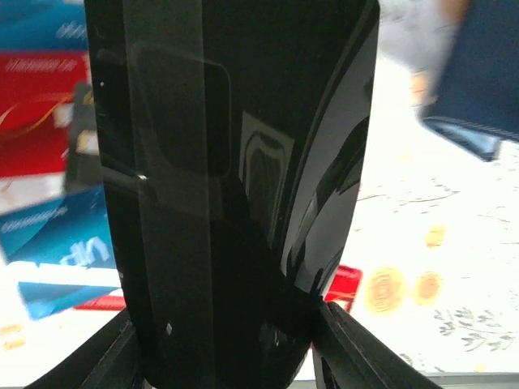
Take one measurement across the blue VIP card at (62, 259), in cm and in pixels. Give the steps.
Real size ≈ 5.3 cm
Edges: (45, 202), (76, 305)
Apparent size = sqrt((76 - 45)^2 + (305 - 202)^2) = 108 px
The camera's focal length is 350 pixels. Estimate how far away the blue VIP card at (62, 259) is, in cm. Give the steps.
Distance from the camera = focal length * real size / apparent size = 350 * 5.3 / 108 = 17.2 cm
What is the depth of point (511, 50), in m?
0.210
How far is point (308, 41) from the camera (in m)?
0.060
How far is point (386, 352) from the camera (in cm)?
6.2
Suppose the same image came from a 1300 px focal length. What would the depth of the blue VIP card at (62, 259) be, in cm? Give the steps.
Distance from the camera = focal length * real size / apparent size = 1300 * 5.3 / 108 = 63.8 cm
